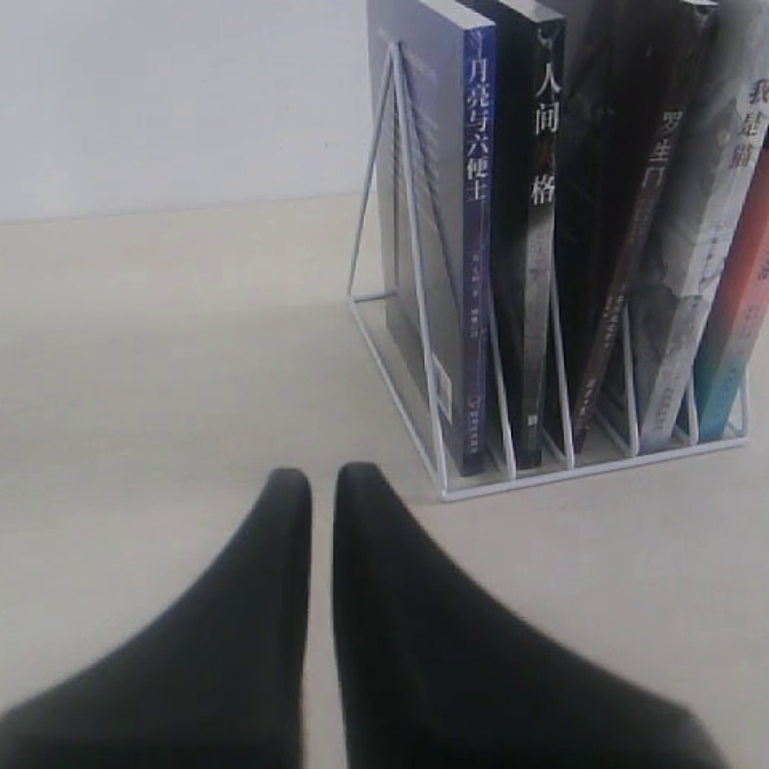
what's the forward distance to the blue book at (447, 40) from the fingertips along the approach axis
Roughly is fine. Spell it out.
Two hundred thirty-four millimetres
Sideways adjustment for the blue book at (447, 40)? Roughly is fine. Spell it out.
Right: forty-eight millimetres
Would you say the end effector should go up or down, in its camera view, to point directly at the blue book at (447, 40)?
Up
